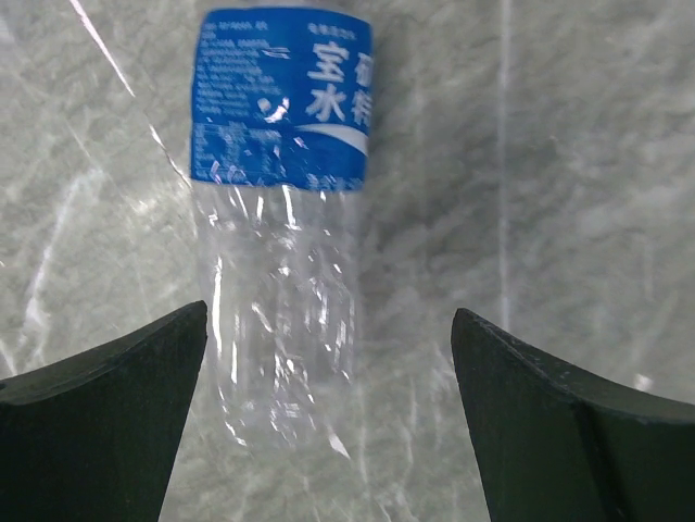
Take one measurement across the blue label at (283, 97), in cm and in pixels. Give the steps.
True size ≈ 6.9 cm
Edges: (192, 91), (371, 103)
Size in pixels = √((371 - 192)² + (103 - 91)²) = 179 px
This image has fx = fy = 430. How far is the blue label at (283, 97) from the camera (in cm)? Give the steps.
Depth = focal length × true size / size in pixels = 430 × 6.9 / 179 = 16.6 cm
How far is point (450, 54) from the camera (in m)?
0.196
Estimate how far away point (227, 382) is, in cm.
24.2
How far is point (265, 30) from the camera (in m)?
0.146
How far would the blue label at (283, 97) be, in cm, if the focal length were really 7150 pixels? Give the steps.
Depth = focal length × true size / size in pixels = 7150 × 6.9 / 179 = 275.6 cm
